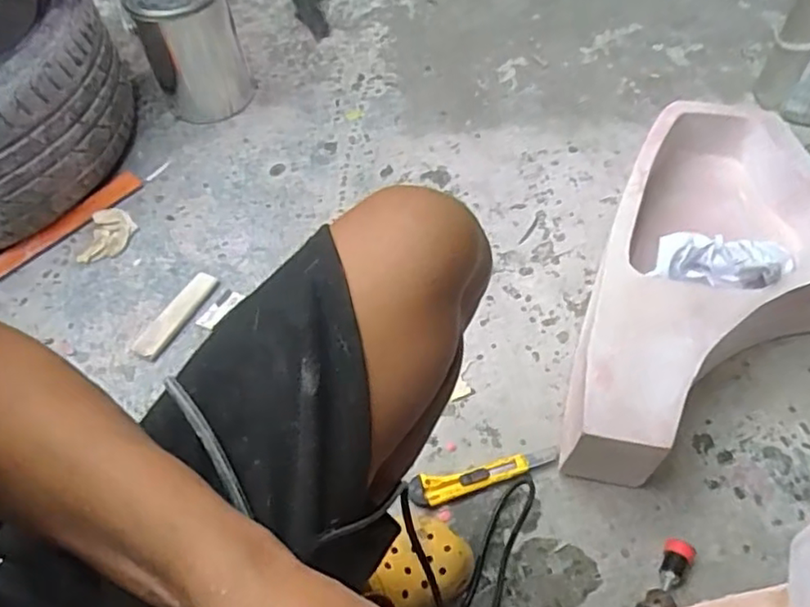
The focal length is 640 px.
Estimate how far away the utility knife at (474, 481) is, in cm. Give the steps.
Edge pixels: (408, 489), (557, 458)
True size parallel to the image plane ≈ 18.3 cm
Size in the image = √((557 − 408)² + (489 − 458)²) = 152 px
Distance = focal length × true size / size in the image = 640 × 18.3 / 152 = 77.1 cm
